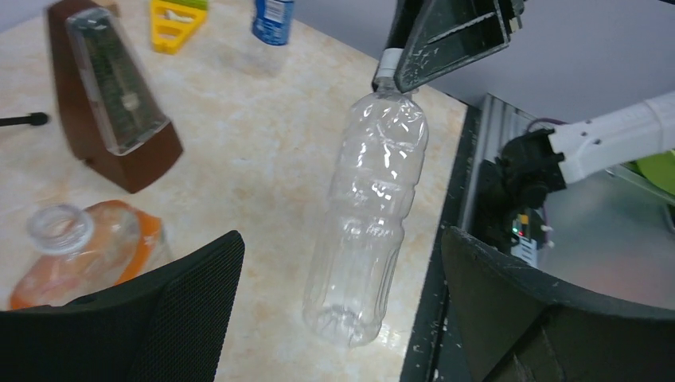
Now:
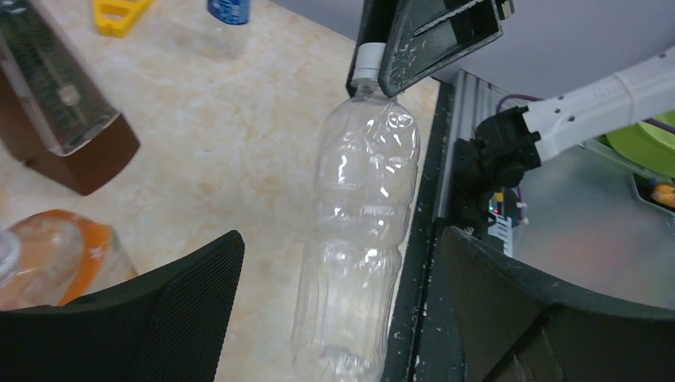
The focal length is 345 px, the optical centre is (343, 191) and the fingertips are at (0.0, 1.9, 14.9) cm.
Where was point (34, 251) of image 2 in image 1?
[100, 233]
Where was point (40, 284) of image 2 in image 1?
[97, 266]
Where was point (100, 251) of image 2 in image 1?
[152, 239]
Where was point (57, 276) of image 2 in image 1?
[112, 260]
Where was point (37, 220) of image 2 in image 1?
[100, 208]
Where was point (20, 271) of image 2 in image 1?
[83, 252]
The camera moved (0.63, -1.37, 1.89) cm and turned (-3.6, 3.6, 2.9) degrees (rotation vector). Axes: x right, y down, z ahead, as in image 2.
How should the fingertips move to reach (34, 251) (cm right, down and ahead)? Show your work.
Match in image 1: (100, 233)
Lens distortion: small
With the camera's turn undone = (100, 233) rotated by (3.6, -3.6, -2.9) degrees = (70, 226)
Shift in x = 70 - 34 = 36 px
Pixels from centre = 70 - 343 = -273 px
Depth = (focal length × move right - pixels from centre × move ahead) / shift = (345 × 0.63 - (-273) × 1.89) / 36 = (217.35 - (-515.97)) / 36 = 733.32 / 36 = 20.4 cm
Right of the camera ≈ -18.5 cm
Down from the camera ≈ 3.6 cm
From the fingertips = (right, down, depth) - fingertips = (-18.5, 3.6, 20.4) - (0.0, 1.9, 14.9) = (-18.5, 1.7, 5.5) cm
Between the fingers? no
